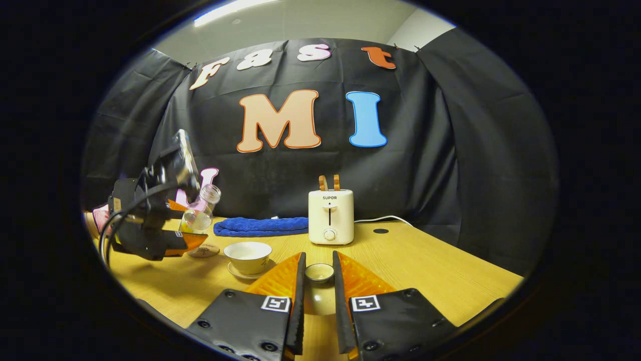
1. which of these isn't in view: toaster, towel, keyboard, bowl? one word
keyboard
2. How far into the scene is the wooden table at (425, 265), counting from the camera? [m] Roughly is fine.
0.23 metres
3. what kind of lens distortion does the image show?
strong fisheye, black corners
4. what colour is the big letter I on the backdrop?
light blue
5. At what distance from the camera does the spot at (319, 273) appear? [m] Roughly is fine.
0.12 metres
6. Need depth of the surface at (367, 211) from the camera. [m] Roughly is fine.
0.66 metres
